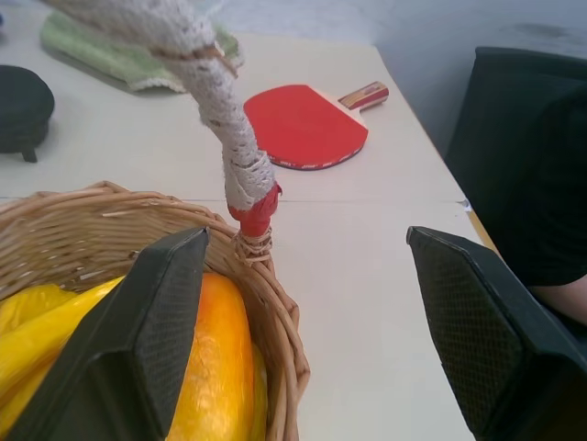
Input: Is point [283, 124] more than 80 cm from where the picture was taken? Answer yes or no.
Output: no
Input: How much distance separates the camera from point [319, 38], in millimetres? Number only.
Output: 667
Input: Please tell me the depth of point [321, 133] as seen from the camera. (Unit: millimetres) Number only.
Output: 419
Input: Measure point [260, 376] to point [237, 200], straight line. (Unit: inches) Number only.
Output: 3.9
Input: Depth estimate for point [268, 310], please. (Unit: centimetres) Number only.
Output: 18.3
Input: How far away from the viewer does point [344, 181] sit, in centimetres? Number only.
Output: 37.7
